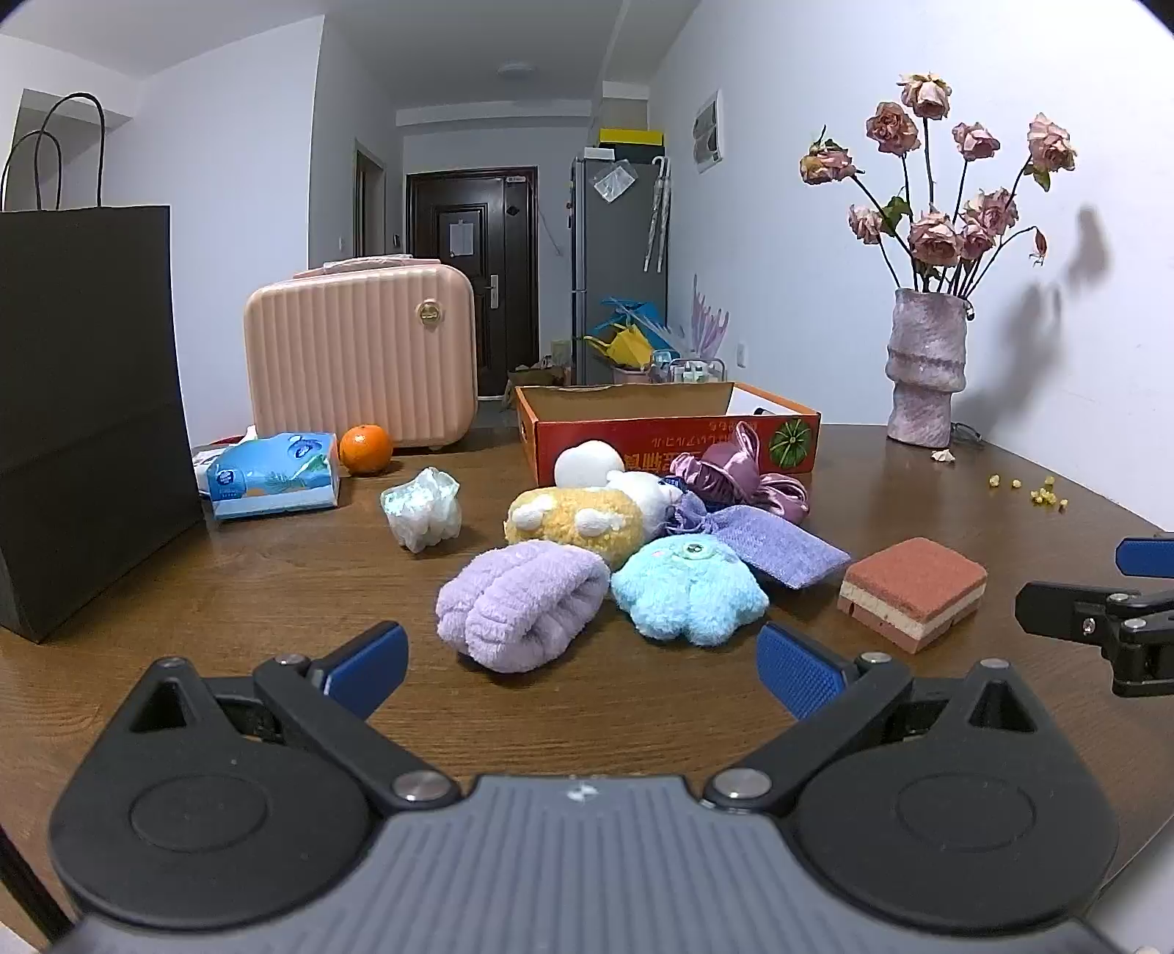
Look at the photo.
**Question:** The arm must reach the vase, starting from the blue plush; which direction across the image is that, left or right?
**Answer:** right

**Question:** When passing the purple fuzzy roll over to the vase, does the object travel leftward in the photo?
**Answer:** no

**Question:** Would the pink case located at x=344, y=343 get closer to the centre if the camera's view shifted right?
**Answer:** no

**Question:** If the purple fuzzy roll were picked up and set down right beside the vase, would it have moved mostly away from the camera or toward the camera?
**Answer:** away from the camera

